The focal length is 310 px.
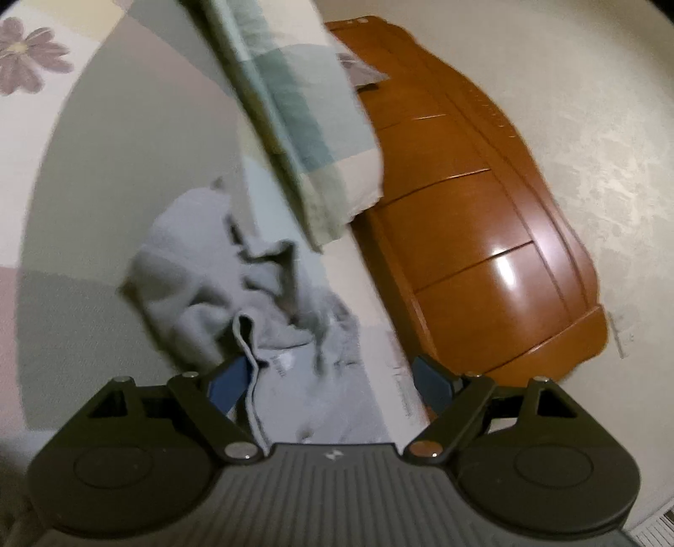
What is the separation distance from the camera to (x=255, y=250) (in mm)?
256

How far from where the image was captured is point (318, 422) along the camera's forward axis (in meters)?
0.25

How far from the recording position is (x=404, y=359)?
697mm

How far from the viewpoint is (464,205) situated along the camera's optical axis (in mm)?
795

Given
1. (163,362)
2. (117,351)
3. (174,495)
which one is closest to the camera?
(174,495)

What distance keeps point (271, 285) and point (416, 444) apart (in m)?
0.22

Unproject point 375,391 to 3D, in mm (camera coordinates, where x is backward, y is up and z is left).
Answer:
(-429, -157, -60)

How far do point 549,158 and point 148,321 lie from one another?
1178 millimetres

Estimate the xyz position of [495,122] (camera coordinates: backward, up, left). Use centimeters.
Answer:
(-88.8, 56.0, -56.8)

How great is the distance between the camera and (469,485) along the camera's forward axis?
0.05m

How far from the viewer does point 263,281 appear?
262mm

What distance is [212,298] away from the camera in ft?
0.52

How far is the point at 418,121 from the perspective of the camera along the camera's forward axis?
89.9 cm

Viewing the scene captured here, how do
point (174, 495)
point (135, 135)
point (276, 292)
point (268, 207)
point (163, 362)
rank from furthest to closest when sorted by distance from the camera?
point (268, 207), point (276, 292), point (135, 135), point (163, 362), point (174, 495)

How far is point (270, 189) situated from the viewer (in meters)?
0.42

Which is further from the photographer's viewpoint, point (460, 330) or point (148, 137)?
point (460, 330)

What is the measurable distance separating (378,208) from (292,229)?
1.568 feet

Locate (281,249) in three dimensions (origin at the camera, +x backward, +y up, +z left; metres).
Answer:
(-0.269, 0.028, 0.045)

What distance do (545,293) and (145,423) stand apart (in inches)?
35.07

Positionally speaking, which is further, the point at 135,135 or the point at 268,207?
the point at 268,207

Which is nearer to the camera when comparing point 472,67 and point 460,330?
point 460,330

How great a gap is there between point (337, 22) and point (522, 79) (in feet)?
3.09

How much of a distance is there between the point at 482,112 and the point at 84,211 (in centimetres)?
116.6
